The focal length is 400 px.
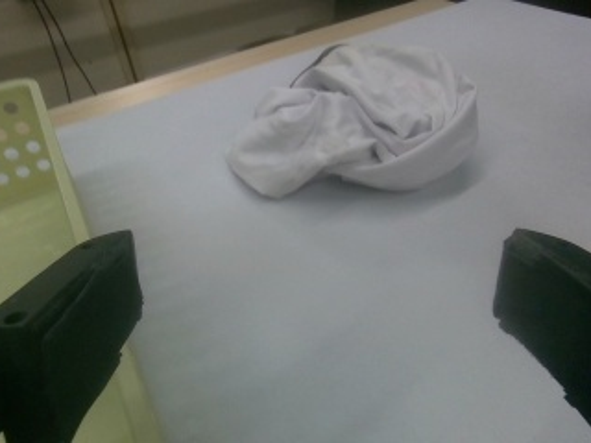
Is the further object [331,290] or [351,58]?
[351,58]

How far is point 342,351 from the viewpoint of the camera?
20.3cm

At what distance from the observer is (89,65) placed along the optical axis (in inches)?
51.94

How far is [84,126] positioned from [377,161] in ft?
0.940

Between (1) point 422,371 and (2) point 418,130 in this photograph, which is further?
(2) point 418,130

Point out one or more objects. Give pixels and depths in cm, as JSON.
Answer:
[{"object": "cloth", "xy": [366, 119], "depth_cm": 27.3}]

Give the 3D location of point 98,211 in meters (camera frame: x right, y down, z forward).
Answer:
(-0.145, -0.008, 0.289)

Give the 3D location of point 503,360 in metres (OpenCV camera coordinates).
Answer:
(0.100, 0.067, 0.197)

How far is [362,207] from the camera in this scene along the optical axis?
283mm

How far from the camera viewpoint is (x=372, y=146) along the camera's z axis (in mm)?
263

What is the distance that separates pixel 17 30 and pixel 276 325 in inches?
54.23

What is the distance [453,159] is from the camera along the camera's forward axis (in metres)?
0.272

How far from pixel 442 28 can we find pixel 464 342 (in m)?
0.461

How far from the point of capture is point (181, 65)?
1.551 meters

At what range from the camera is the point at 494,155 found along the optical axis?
1.057ft

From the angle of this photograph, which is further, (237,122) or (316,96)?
(237,122)

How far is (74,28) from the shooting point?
1242mm

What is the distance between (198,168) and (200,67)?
0.253 metres
